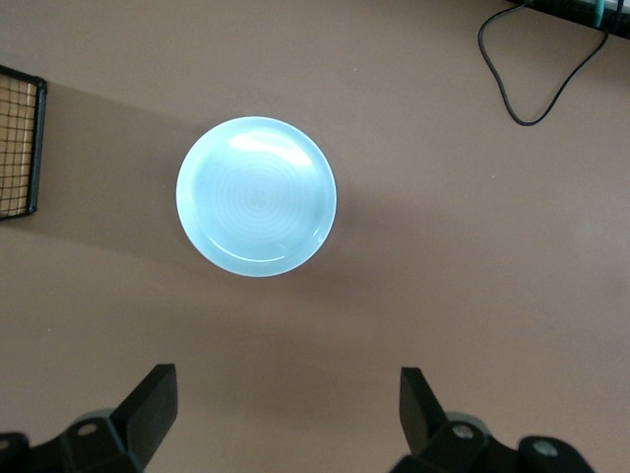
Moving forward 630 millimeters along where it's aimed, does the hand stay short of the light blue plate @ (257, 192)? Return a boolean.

false

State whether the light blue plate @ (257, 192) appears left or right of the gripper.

left

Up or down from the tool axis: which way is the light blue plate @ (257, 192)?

up

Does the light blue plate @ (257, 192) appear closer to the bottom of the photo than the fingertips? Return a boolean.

false

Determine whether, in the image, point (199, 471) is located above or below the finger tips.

below

